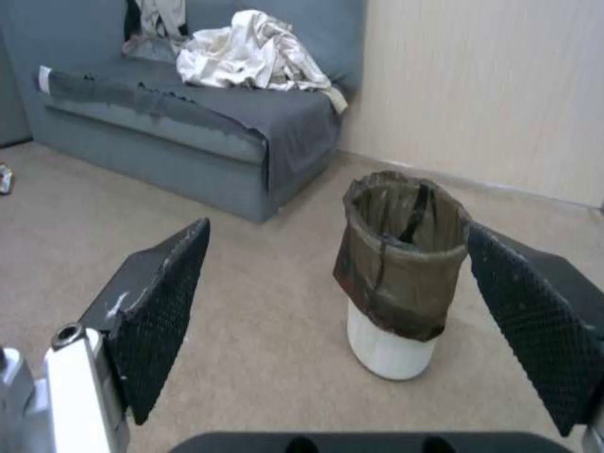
camera to point (172,182) distance pls
[millimeters] Roughly is fine.
Answer: I'd say 1193 mm.
How far off is point (231,108) from whoever took this picture? [millimeters] Roughly is fine.
Answer: The depth is 1005 mm.
Report the depth value at point (583,63). [millimeters] Roughly is fine.
Answer: Approximately 1192 mm.
Does point (395,371) or point (219,204) sit farther from the camera?
Answer: Farther: point (219,204)
Point (350,154) or point (81,246), which one's closer?
Answer: Point (81,246) is closer.
